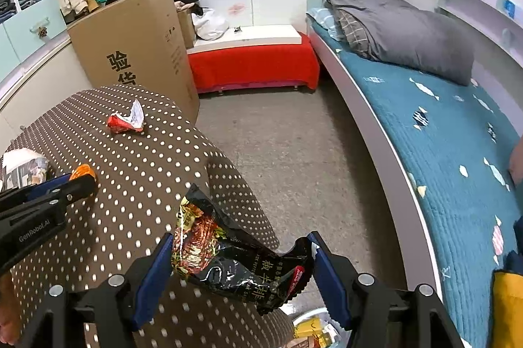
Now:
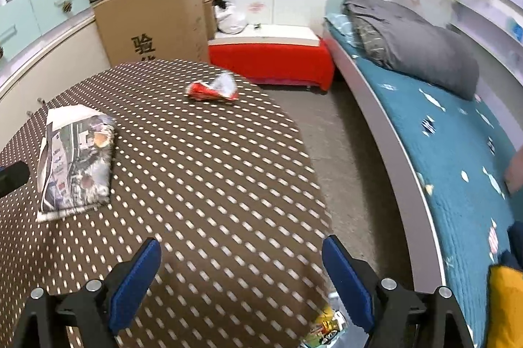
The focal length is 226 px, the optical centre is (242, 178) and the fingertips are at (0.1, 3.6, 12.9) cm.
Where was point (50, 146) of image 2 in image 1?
[6, 187]
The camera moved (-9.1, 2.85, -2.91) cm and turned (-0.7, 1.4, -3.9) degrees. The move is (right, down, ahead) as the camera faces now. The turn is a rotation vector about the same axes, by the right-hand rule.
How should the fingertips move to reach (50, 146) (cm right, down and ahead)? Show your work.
Same point in image 1: (6, 187)
Lens distortion: too large to triangulate
Depth by eye ≈ 19.2 cm
Right of the camera ≈ -22.7 cm
Down from the camera ≈ -3.8 cm
From the fingertips = (right, down, depth) - fingertips = (-22.7, -3.8, 19.2) - (0.1, 3.6, 12.9) = (-22.8, -7.4, 6.3) cm
Would closing now pinch that exact spot? no
